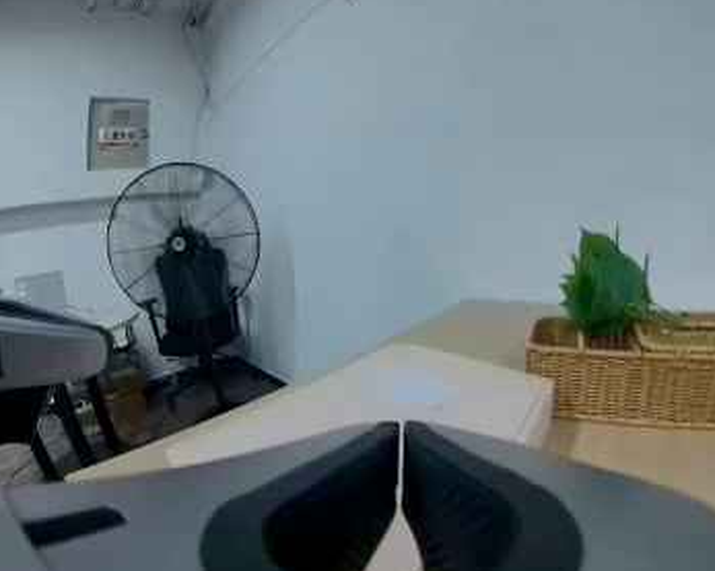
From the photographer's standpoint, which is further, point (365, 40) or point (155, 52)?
point (155, 52)

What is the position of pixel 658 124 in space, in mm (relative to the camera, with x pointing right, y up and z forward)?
(698, 378, 479)

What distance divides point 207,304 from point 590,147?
1.772m

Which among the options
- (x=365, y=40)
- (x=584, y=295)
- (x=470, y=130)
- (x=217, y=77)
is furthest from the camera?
(x=217, y=77)

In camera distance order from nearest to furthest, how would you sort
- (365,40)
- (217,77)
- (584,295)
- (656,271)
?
(584,295)
(656,271)
(365,40)
(217,77)

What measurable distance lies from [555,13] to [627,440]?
100.0 centimetres

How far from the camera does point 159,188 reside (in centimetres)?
141.9

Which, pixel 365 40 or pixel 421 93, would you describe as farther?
pixel 365 40

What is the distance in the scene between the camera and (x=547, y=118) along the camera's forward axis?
2.215 feet

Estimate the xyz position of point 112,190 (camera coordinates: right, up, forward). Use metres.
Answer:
(-1.821, 0.667, 1.970)

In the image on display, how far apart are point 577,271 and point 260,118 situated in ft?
6.196

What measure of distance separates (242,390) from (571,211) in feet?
7.345

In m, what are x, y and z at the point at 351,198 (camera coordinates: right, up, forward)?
(-0.029, 0.360, 1.270)

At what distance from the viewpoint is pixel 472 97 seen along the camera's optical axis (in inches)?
31.89

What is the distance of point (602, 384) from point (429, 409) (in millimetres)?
201

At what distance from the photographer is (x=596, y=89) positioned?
0.562 metres

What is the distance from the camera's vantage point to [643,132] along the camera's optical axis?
50.9 cm

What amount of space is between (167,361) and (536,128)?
275.5 cm

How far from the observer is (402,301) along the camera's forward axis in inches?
46.40

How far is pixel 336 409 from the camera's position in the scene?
30.3 centimetres

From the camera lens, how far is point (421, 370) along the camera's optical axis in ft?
1.169

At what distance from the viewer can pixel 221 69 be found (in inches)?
79.75

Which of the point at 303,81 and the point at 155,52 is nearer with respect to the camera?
the point at 303,81
